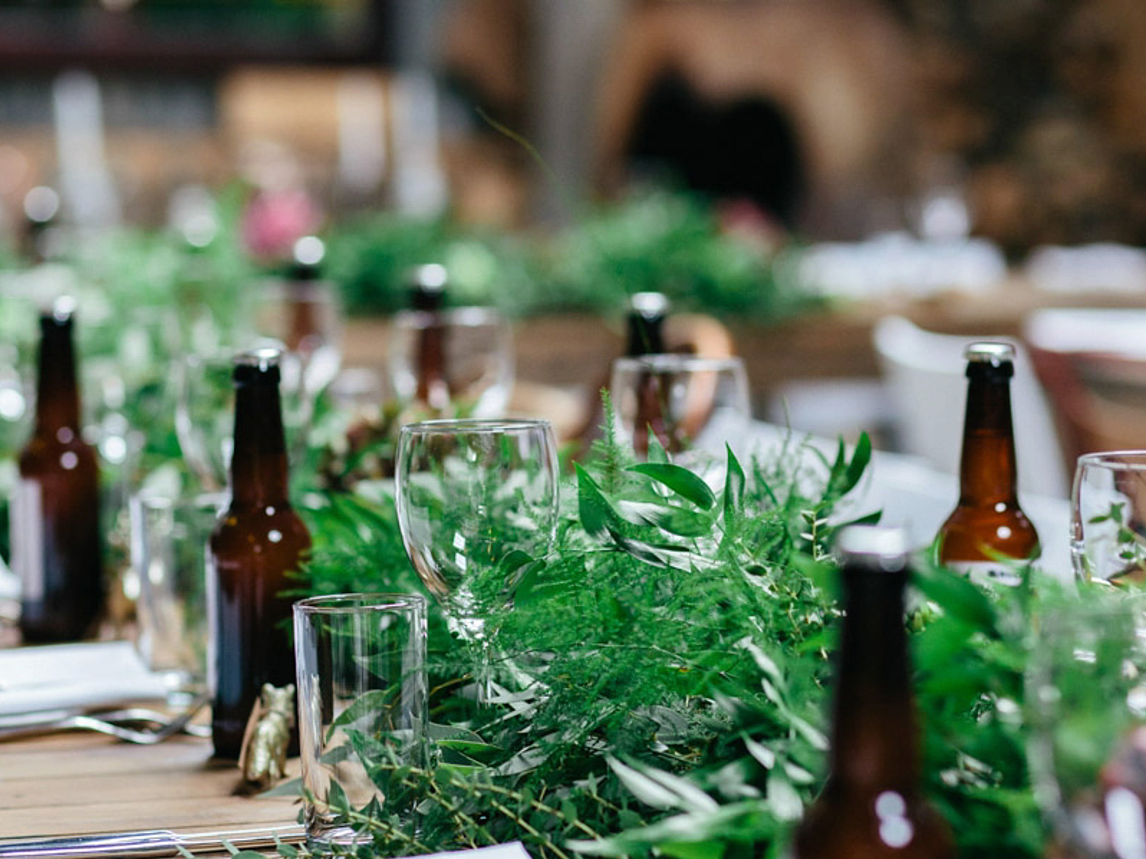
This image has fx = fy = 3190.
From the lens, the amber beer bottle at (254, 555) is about 174 cm away.
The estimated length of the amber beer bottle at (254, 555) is 22 cm.
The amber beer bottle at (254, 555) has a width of 5 cm.
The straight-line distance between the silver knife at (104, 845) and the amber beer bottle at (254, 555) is 24 cm.
